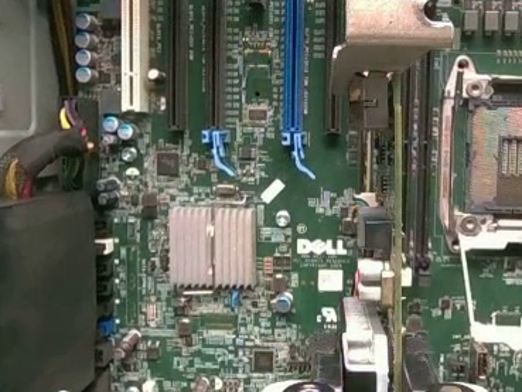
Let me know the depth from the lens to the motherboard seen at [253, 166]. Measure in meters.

0.30 meters

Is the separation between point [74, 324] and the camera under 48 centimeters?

Yep

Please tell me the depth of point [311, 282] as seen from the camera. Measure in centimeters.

30 centimeters

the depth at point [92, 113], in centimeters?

30 centimeters

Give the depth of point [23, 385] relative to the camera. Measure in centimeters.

23 centimeters

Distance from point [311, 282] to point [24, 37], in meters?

0.18 meters

